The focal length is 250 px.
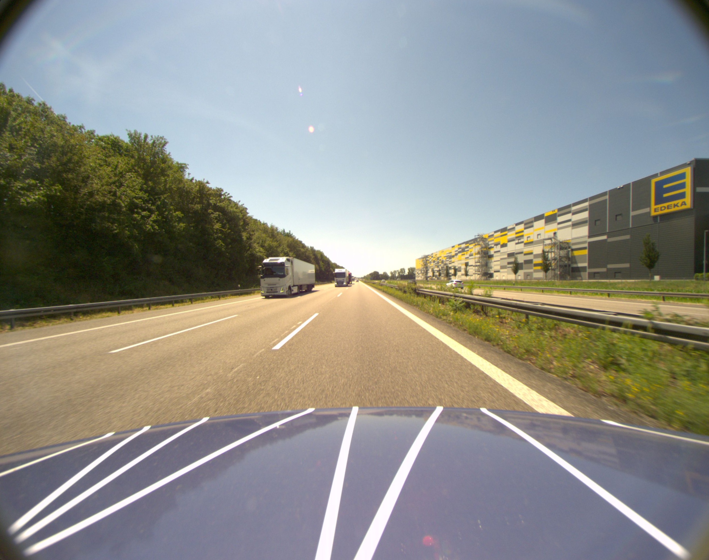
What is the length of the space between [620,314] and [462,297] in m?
7.49

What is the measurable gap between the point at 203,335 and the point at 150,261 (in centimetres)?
1802

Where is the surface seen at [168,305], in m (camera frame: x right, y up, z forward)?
(-14.54, -1.72, 19.26)

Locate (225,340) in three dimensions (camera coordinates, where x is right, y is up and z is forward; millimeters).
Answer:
(-3740, -1663, 7123)

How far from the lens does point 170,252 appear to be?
23.3m

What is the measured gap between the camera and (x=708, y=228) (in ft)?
189

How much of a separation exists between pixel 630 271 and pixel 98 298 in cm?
10961

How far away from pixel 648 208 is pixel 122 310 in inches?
4240

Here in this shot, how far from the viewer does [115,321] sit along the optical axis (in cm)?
1180

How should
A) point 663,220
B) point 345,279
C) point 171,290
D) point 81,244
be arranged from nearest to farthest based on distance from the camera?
point 81,244 < point 171,290 < point 345,279 < point 663,220

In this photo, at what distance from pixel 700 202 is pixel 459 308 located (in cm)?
8903

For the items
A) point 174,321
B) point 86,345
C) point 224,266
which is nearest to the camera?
point 86,345

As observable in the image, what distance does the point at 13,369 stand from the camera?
5.20 m

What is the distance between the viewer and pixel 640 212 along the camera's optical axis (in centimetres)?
6826

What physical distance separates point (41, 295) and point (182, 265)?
12.0m

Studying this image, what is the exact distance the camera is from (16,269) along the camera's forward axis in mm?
12448

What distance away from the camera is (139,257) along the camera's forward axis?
19.2 m

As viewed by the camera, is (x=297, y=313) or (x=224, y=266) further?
(x=224, y=266)

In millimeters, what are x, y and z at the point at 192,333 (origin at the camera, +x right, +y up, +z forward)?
(-5433, -1695, 8278)

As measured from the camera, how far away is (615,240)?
74934mm

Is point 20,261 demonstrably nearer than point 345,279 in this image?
Yes

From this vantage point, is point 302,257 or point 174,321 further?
point 302,257

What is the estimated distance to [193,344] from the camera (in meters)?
6.78
